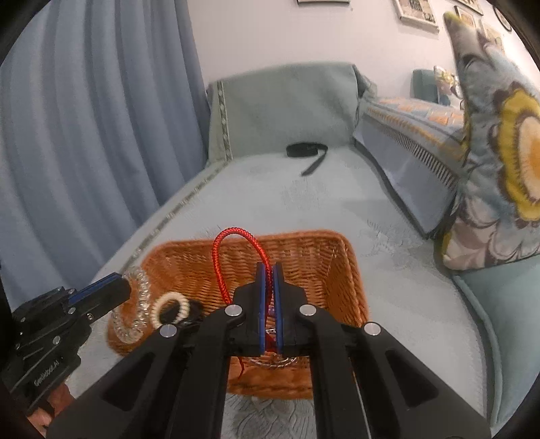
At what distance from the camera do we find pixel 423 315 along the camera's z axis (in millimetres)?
194

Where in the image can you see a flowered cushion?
(500,162)

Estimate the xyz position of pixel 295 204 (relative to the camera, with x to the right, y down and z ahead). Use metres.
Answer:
(0.059, -0.034, 0.477)

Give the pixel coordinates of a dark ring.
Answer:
(192, 312)

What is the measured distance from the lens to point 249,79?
0.879 metres

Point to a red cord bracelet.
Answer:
(224,250)

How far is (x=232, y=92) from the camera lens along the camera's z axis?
92.0 cm

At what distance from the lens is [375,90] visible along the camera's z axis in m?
0.854

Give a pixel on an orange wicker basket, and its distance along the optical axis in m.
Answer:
[311, 257], 0.266 m

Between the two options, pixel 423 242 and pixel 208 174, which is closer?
pixel 423 242

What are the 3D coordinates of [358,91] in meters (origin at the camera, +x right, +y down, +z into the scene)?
(0.444, -0.637, 0.828)

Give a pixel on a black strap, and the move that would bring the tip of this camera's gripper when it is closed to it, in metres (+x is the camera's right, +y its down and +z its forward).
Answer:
(305, 150), offset (0.155, -0.329, 0.719)

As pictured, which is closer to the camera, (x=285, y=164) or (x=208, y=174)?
(x=285, y=164)

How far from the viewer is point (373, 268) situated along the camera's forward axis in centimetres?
28.1

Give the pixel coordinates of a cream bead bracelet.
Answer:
(170, 309)

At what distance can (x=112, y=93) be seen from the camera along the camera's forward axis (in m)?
0.450

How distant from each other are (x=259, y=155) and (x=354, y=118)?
0.497 metres

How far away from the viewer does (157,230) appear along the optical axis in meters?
0.496

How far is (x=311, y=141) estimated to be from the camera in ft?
3.027

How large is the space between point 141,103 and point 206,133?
50.7 cm

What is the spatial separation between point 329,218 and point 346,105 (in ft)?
2.378

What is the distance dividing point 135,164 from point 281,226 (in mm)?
580

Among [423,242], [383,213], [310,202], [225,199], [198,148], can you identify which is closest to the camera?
[423,242]
